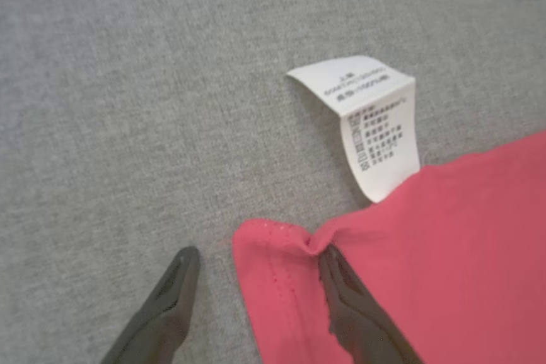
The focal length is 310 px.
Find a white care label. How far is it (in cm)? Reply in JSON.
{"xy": [362, 89], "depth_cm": 9.7}
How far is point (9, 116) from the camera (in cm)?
9.3
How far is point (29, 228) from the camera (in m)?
0.09
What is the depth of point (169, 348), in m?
0.08
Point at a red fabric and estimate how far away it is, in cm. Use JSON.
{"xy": [502, 254], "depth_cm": 12.2}
